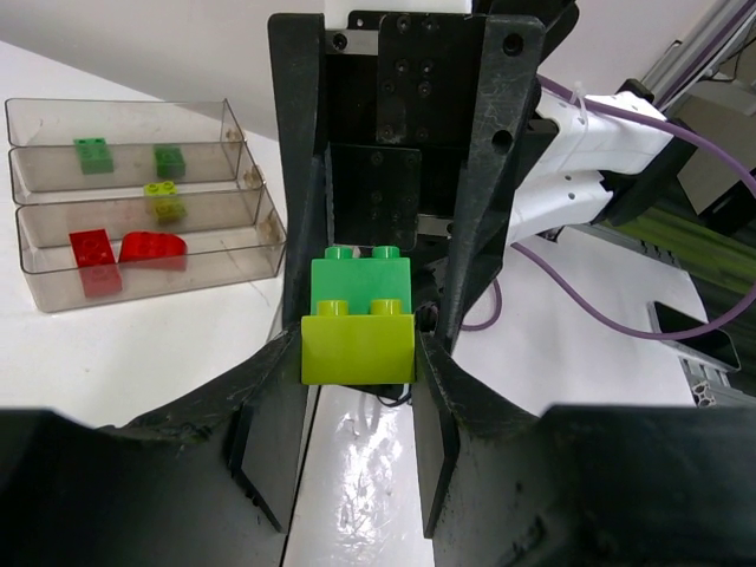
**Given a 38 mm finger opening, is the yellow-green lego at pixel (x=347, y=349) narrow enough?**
yes

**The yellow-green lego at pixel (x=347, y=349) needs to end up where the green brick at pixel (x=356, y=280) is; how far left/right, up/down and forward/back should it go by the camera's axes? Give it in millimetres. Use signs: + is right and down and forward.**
(2, -19, 16)

